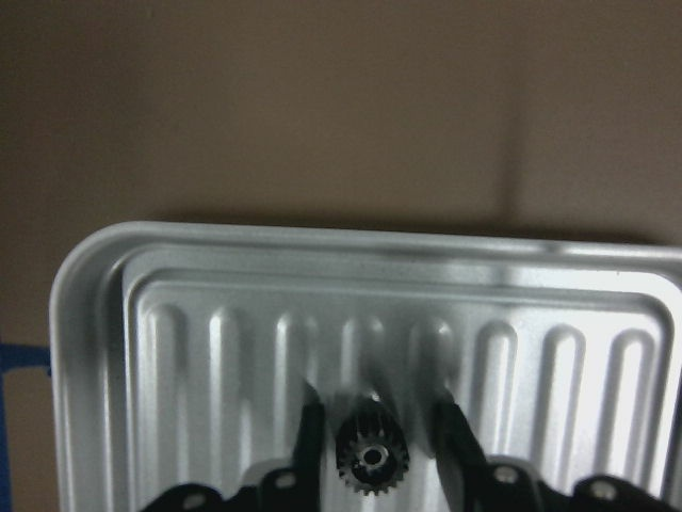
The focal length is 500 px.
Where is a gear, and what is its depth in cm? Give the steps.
Location: (373, 458)
Endpoints: (343, 423), (400, 480)
Size in pixels = sqrt((400 - 343)^2 + (480 - 423)^2) = 81 px
True size: about 2.3 cm
Depth = focal length * true size / size in pixels = 500 * 2.3 / 81 = 14.2 cm
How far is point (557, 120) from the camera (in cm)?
14.2
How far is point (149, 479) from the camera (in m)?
0.162
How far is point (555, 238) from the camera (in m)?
0.147
